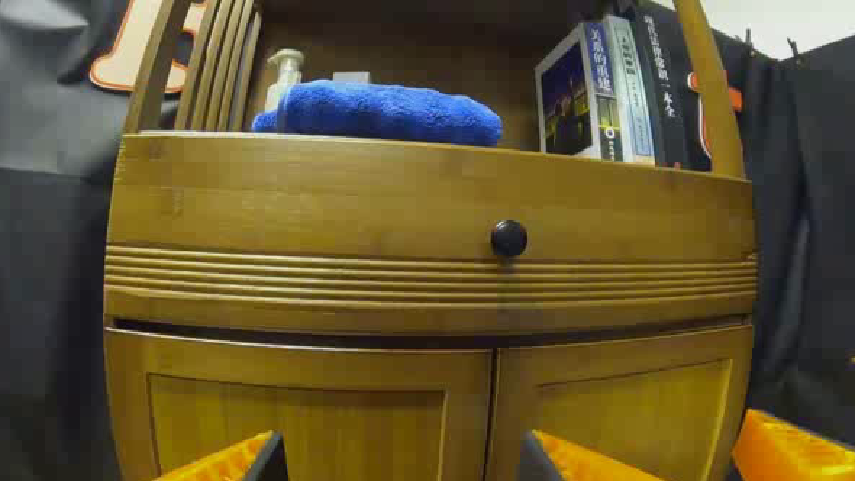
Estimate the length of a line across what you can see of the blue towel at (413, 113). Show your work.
True span ≈ 16.7 cm
Edge pixels: (278, 105), (498, 119)
Span in the image = √((498 - 278)² + (119 - 105)²) = 220 px
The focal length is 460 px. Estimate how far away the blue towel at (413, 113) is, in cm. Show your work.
Distance = focal length × true span / span in the image = 460 × 16.7 / 220 = 34.9 cm
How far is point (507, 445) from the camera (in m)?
0.288
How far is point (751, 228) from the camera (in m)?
0.329
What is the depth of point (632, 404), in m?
0.304
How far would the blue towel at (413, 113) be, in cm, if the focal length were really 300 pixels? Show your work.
Distance = focal length × true span / span in the image = 300 × 16.7 / 220 = 22.8 cm
